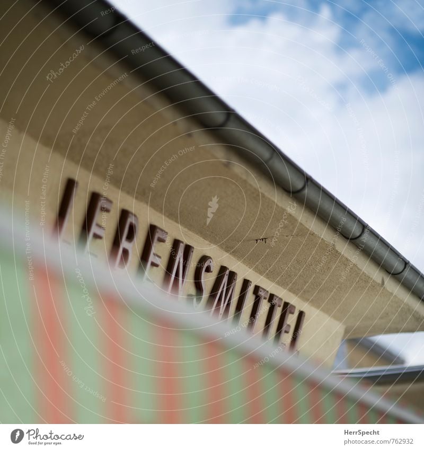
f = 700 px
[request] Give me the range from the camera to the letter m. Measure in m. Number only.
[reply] 4.20
